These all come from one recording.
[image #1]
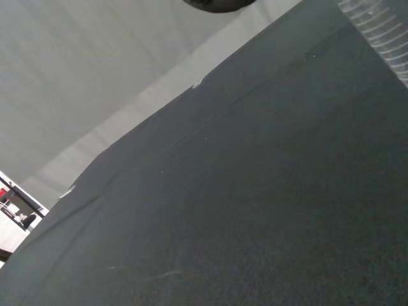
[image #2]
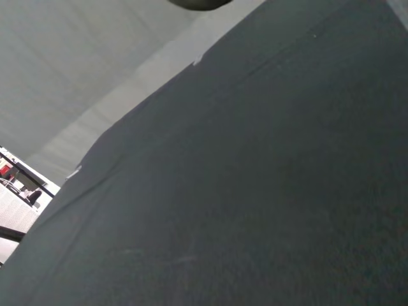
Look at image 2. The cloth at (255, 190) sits 26.5 centimeters from the camera.
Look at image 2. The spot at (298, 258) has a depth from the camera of 19.2 centimeters.
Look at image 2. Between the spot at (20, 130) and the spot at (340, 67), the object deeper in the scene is the spot at (20, 130).
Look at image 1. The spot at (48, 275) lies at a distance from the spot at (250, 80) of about 33.2 centimeters.
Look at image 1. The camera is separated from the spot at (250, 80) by 50.1 centimeters.
